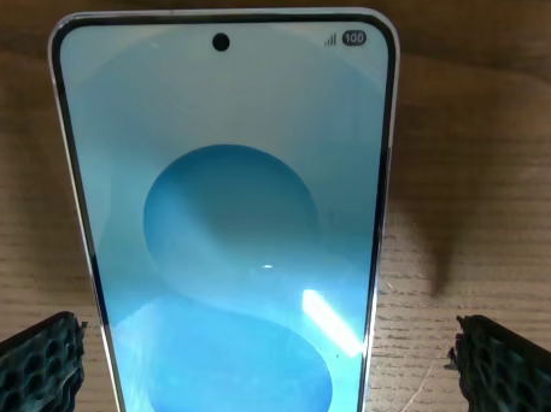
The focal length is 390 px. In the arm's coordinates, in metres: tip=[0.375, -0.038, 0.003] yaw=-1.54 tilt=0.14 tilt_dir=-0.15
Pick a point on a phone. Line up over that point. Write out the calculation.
Phone: pixel (226, 104)
Where the gripper would land: (264, 327)
Error right in the picture ≈ -0.008 m
Error up in the picture ≈ 0.054 m
Picture right, in the arm's axes = (cos(yaw), sin(yaw)) = (cos(-1.54), sin(-1.54)) = (0.031, -1.000)
Picture up, in the arm's axes = (-sin(yaw), cos(yaw)) = (1.000, 0.031)
Move = error right · picture right + error up · picture up = -0.008 · (0.031, -1.000) + 0.054 · (1.000, 0.031) = (0.054, 0.010) m
Goal = tip + move = (0.375, -0.038) + (0.054, 0.010) = (0.429, -0.028) m
Distance to move = √(0.054² + 0.010²) = 0.055 m
Lined up to begin with (within 0.02 m)? 0.055 ≥ 0.02, so no
